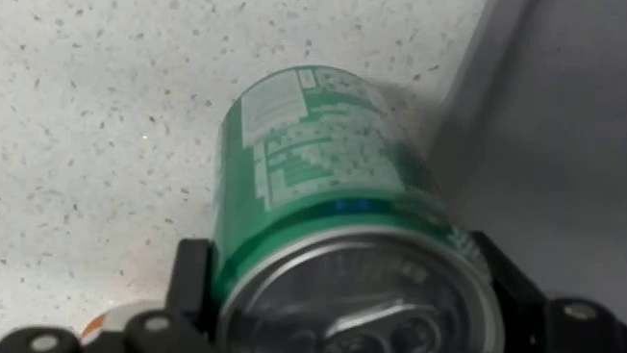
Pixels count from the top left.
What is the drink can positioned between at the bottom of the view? The black gripper fingers
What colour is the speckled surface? It is off-white with darker grey specks.
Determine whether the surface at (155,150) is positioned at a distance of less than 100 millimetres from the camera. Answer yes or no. No.
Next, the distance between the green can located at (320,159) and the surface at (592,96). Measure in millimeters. 145 millimetres.
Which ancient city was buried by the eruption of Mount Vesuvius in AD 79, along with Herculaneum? Pompeii
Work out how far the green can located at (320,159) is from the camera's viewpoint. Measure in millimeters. 154 millimetres.
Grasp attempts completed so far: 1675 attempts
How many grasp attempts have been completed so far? 1675 attempts
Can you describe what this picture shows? A robot's black gripper is around a green drink can above a pale speckled surface, with a grey area to the right.
